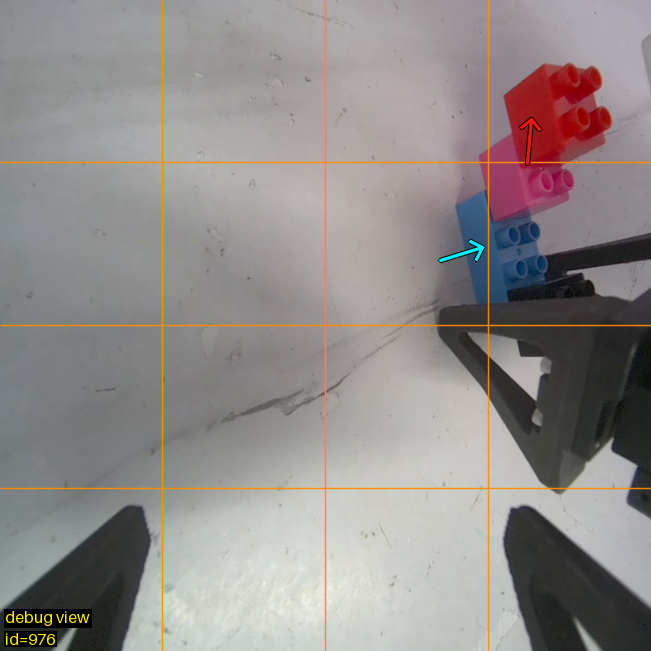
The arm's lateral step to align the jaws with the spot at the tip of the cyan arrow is 7.6 centimetres to the right.
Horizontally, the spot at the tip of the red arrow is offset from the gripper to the right.
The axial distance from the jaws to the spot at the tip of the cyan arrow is 11.9 centimetres.
